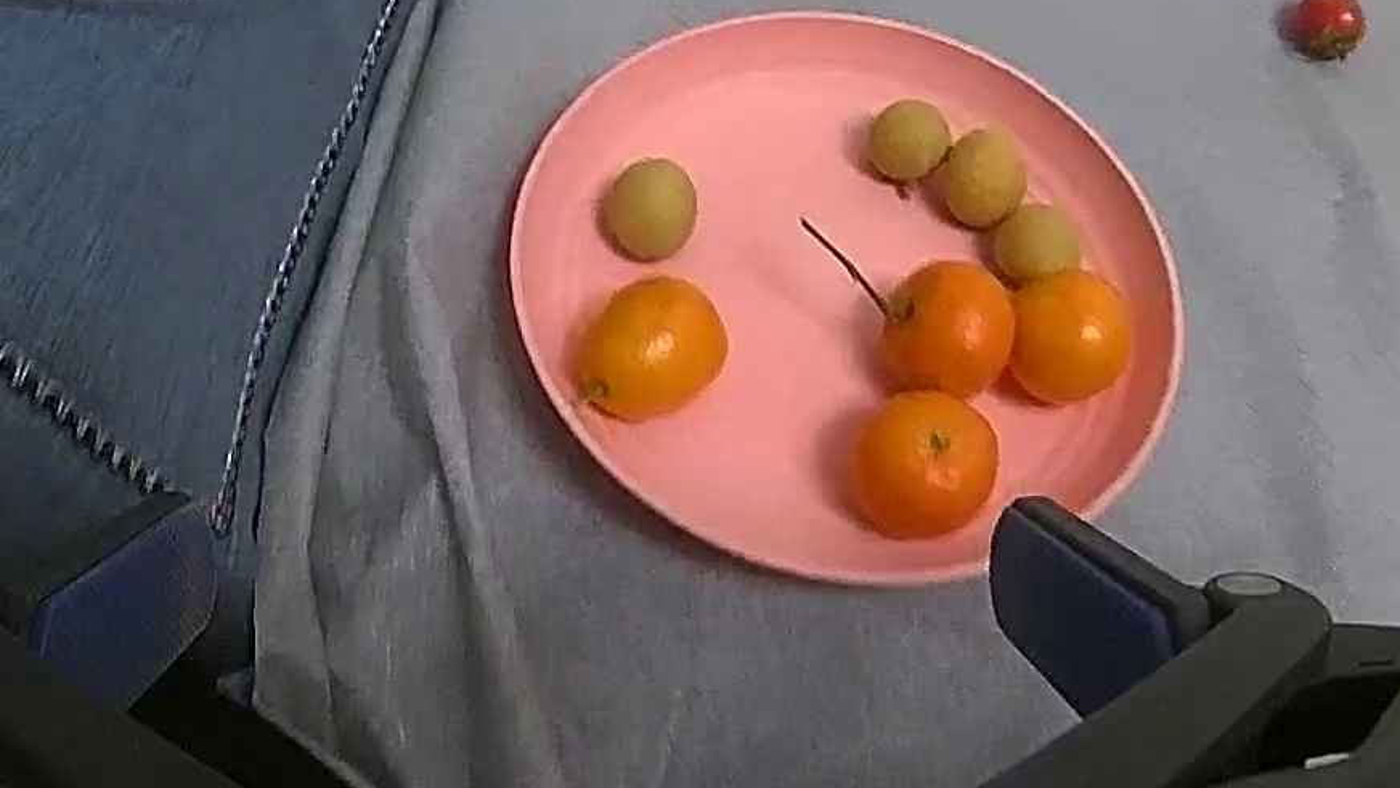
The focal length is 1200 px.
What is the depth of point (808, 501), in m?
0.311
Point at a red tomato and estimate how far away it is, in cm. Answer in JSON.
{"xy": [1325, 24], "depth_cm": 42.7}
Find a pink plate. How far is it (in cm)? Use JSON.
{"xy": [763, 105], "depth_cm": 38.9}
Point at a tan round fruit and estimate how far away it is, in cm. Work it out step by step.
Location: (984, 169)
Edges: (983, 129), (983, 228)
Size in pixels = 228 − 129 = 99 px
Physical size ≈ 3.1 cm
Distance = focal length × physical size ÷ size in pixels = 1200 × 3.1 ÷ 99 = 37.6 cm
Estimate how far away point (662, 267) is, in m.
0.355
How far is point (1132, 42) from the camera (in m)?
0.436
